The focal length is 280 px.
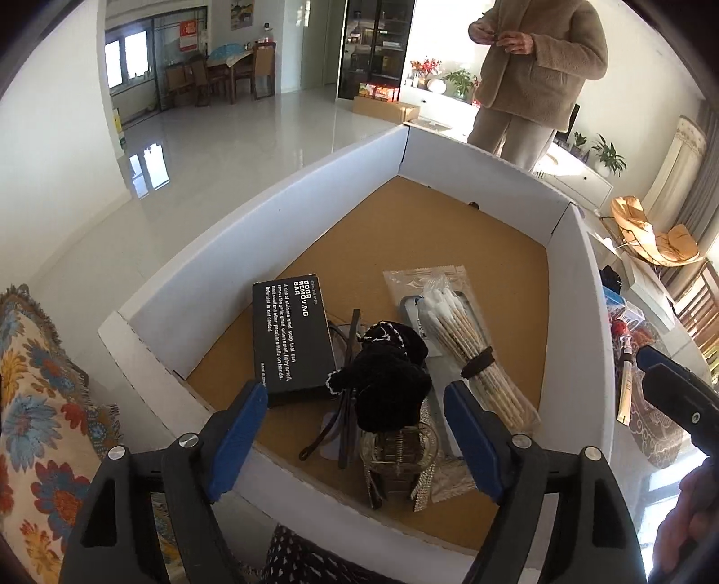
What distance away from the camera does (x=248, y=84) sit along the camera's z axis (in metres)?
2.866

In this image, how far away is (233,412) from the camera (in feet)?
0.276

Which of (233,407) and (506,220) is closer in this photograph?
(233,407)

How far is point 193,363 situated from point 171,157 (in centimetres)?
257.7

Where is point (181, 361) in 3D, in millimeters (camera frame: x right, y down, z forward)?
(-136, 40, 190)

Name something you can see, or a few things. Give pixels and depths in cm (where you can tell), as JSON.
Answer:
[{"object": "floral cushion", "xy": [41, 404]}, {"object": "cork floor", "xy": [432, 233], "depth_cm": 34.6}]

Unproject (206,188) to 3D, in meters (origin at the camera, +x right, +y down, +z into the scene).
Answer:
(-0.927, -0.800, 1.479)

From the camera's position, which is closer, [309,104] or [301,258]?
[301,258]

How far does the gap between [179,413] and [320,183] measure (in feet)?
0.817

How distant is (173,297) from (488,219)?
17.42 inches

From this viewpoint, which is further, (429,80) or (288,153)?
(429,80)

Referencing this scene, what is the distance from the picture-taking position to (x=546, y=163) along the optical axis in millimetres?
1934

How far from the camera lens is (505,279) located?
0.313 m

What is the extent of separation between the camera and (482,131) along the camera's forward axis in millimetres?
864

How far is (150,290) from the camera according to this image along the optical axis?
14.7 cm

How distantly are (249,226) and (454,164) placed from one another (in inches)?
13.85

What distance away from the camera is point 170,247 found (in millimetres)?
1156

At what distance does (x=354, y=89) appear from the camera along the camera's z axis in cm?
258.0
